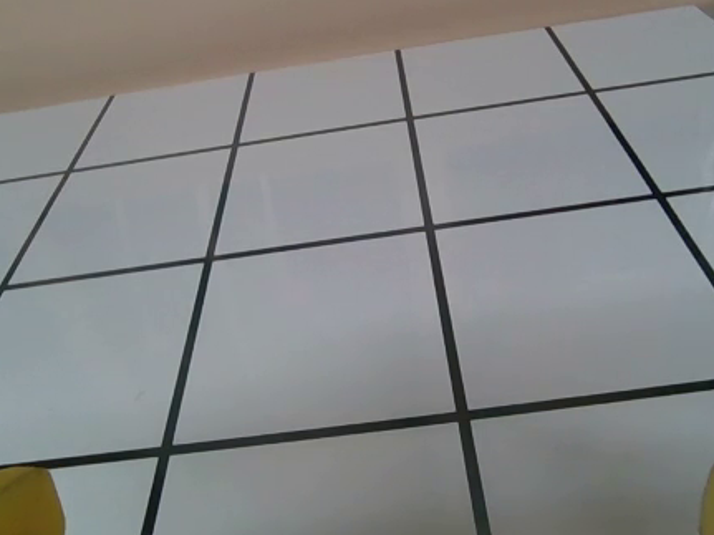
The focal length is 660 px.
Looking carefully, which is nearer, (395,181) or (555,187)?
(555,187)

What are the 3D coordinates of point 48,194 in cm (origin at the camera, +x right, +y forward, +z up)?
(-17.2, 36.5, 4.1)

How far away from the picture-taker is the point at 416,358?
234 mm

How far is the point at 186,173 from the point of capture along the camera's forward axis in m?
0.358

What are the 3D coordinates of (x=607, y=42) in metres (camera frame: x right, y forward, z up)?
(0.154, 0.398, 0.139)

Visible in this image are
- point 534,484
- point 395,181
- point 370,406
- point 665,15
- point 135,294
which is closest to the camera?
point 534,484

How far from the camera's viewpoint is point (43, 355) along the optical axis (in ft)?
0.875

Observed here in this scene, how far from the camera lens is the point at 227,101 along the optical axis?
41.9cm

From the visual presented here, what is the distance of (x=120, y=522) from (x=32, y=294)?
0.453ft

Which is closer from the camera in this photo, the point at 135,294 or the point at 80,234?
the point at 135,294

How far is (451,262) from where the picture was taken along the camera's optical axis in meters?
0.269

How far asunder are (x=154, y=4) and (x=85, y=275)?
0.234 meters

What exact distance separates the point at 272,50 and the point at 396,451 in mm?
344

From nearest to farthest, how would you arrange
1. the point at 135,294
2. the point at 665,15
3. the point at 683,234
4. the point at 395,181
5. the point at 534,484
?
the point at 534,484 → the point at 683,234 → the point at 135,294 → the point at 395,181 → the point at 665,15

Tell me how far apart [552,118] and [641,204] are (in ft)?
0.276

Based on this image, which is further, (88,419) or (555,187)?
(555,187)

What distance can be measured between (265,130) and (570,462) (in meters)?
0.261

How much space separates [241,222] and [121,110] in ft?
0.577

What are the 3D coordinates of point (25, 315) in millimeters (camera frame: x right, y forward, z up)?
(-145, 288, -21)

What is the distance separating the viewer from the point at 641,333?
226 millimetres

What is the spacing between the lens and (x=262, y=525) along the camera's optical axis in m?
0.195

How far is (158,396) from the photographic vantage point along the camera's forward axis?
240 millimetres

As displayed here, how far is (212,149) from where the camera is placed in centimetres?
37.3
